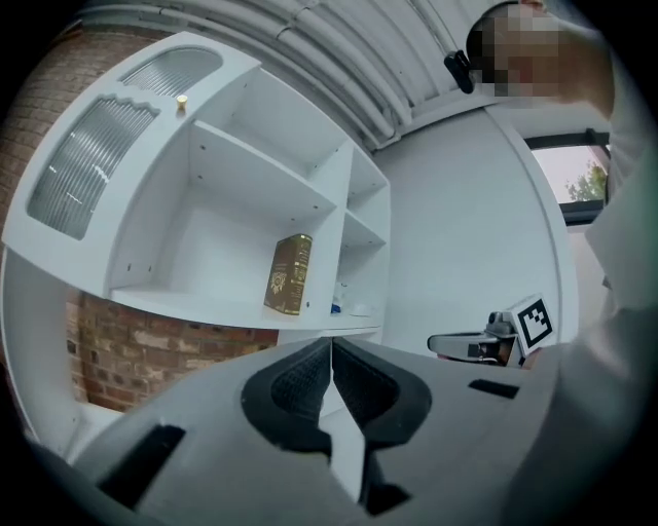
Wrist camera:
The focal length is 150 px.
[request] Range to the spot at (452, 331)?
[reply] 58.9cm from the camera.
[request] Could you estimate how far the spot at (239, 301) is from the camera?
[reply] Depth: 42.9cm.
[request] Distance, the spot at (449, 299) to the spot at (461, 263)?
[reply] Looks like 19.1cm.
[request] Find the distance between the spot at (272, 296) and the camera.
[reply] It's roughly 44.3cm from the lens.
